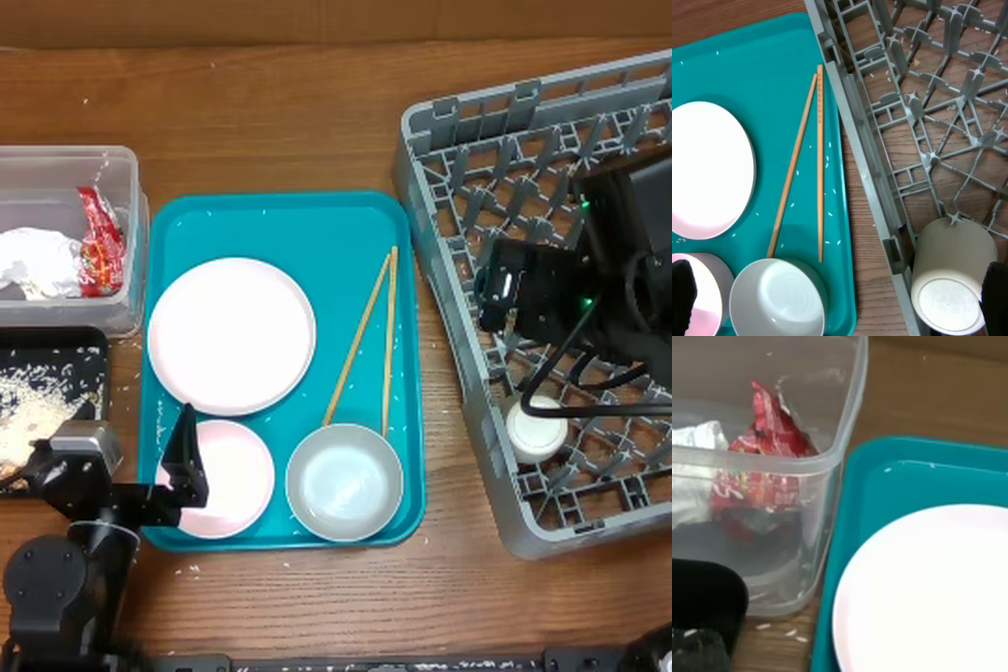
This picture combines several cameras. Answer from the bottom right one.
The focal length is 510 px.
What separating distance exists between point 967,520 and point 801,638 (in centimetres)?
12.7

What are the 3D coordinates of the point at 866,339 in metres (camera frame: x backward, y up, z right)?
(-0.340, 0.108, 0.017)

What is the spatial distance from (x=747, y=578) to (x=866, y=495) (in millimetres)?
128

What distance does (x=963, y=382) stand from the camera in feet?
1.77

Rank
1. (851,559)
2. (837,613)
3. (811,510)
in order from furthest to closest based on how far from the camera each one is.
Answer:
(851,559)
(837,613)
(811,510)

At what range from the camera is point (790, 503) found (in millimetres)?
245

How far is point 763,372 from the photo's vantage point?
39.3cm

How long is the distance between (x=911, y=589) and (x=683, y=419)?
23.1cm

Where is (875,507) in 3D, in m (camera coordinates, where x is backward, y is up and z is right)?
(-0.367, -0.003, 0.026)

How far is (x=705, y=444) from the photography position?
320 millimetres

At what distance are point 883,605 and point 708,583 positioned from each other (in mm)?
90

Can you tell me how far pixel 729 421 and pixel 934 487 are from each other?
0.17 metres

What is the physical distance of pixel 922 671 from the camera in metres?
0.26

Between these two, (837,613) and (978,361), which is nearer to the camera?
(837,613)

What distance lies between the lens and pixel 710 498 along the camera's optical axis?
0.827 ft

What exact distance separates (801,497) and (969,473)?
204 mm

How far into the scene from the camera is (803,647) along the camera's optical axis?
0.28 m

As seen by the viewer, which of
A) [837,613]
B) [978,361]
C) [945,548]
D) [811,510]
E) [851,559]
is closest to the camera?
[811,510]

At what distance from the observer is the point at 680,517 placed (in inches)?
10.50

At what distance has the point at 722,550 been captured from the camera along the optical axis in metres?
0.27

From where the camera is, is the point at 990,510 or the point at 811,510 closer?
the point at 811,510

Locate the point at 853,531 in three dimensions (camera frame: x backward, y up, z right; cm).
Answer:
(-34.6, -1.8, 1.0)

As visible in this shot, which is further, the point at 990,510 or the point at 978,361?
the point at 978,361
